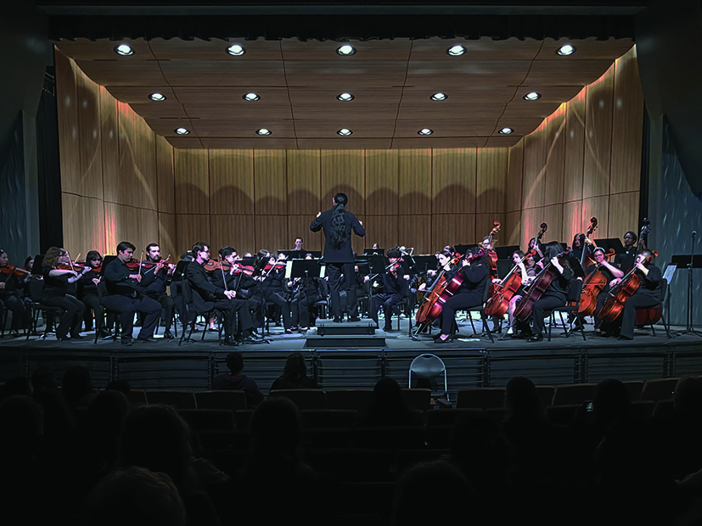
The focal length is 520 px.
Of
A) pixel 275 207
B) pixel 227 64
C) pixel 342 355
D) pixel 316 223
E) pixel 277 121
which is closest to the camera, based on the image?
pixel 342 355

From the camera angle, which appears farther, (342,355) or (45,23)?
(45,23)

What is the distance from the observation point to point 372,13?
7946 millimetres

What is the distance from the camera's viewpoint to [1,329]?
7.38 meters

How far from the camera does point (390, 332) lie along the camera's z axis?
26.9ft

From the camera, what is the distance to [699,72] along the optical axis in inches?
289

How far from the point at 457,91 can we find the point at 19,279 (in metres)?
8.36

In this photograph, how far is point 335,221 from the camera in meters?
7.29

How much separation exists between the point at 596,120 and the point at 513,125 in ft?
9.41

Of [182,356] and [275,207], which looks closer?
[182,356]

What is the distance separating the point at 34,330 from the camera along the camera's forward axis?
721cm

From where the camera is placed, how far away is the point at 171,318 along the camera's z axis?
771 centimetres

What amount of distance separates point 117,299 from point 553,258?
5.66 metres

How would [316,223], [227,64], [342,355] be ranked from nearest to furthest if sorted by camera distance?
[342,355] < [316,223] < [227,64]

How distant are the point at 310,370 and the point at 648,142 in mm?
6692

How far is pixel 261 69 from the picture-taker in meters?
9.20

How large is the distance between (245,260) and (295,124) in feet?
15.1

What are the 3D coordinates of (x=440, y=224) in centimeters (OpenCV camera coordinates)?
(258, -112, 1520)

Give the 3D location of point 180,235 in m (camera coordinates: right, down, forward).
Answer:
(-4.83, -0.78, 14.69)

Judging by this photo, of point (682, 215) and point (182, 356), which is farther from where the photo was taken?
point (682, 215)

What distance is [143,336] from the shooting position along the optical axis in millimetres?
7068

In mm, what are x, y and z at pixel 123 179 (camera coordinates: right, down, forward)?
(-5045, -1853, 11492)

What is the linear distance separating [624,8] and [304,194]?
30.0 ft
